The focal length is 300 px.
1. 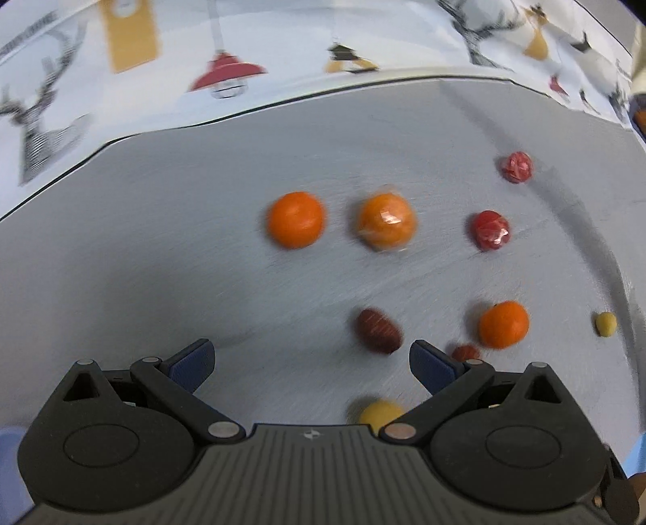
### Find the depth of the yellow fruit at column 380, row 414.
Approx. 15.6cm.

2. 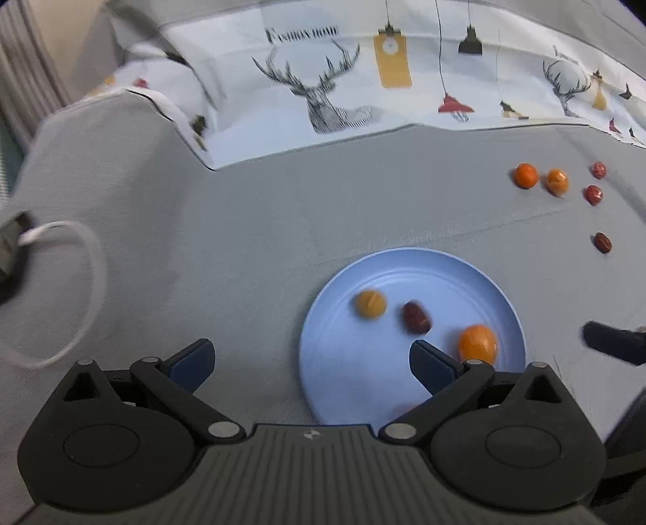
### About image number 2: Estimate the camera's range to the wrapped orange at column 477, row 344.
Approx. 21.3cm.

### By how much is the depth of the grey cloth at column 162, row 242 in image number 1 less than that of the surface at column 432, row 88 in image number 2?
26.4cm.

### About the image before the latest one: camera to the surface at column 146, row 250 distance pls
Approx. 19.3cm.

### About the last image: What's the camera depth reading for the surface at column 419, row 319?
Approx. 24.2cm.

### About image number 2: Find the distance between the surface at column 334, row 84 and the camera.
Approx. 45.5cm.

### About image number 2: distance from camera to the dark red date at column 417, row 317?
Approx. 24.3cm.

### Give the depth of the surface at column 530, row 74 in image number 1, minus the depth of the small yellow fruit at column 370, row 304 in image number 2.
8.6cm.

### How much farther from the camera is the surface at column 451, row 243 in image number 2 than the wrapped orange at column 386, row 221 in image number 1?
12.0cm.

